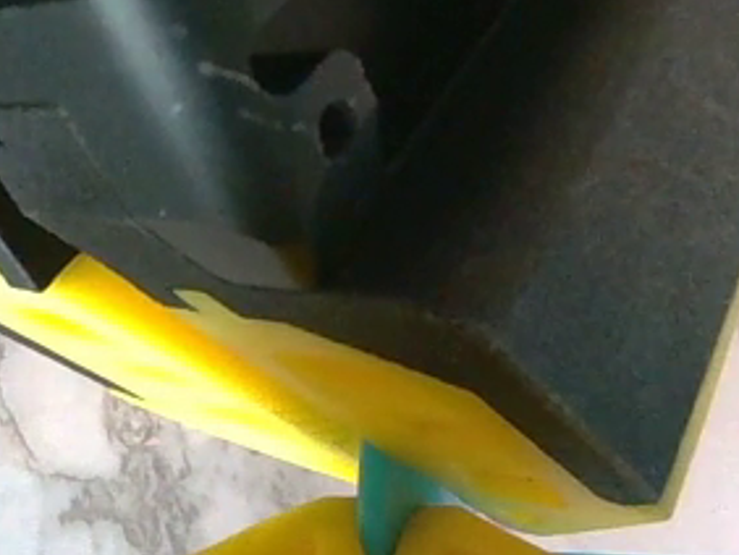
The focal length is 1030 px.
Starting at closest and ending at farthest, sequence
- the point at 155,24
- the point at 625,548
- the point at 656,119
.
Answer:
the point at 155,24, the point at 656,119, the point at 625,548

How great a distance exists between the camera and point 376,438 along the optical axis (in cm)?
8.7

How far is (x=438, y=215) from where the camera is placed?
0.192 feet

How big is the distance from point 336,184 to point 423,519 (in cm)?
4.3

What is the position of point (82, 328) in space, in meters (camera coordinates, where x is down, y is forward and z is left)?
(0.004, 0.082, 0.023)

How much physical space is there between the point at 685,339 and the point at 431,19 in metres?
0.031

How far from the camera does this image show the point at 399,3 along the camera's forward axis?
6.1 centimetres

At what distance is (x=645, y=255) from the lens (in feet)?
0.228

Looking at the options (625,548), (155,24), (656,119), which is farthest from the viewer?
(625,548)

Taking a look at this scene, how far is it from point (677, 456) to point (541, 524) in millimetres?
20

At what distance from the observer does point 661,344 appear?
7.3 centimetres

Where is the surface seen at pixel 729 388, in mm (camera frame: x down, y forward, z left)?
(39, 369, -127)

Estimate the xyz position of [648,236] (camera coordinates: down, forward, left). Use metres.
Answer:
(-0.003, 0.070, -0.019)

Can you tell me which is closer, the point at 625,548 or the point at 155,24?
the point at 155,24

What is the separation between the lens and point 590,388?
0.065m

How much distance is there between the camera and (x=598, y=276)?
64 mm

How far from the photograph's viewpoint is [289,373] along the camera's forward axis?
3.01 inches

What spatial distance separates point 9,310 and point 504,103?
0.045 m

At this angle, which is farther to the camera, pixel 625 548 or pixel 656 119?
pixel 625 548

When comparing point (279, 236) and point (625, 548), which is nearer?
point (279, 236)

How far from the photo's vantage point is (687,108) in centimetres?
7.4

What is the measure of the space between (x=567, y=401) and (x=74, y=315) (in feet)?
0.128
